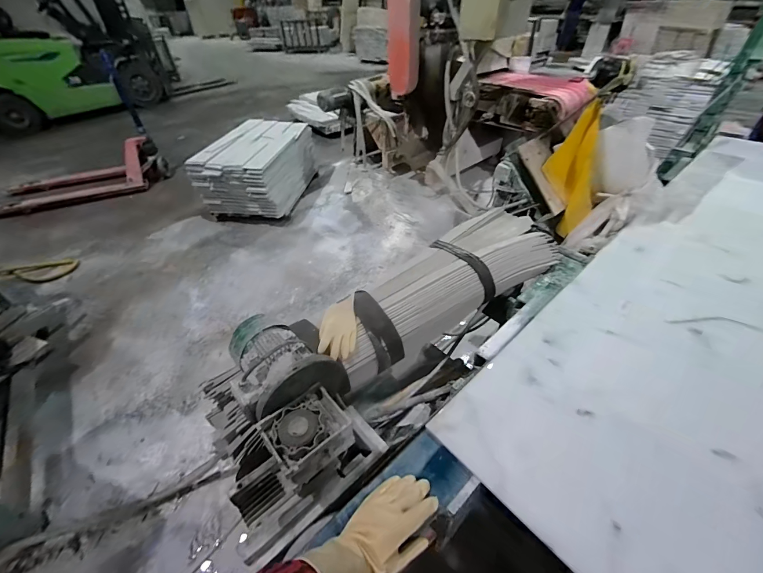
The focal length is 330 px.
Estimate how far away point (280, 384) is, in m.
0.637
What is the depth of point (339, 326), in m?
0.927
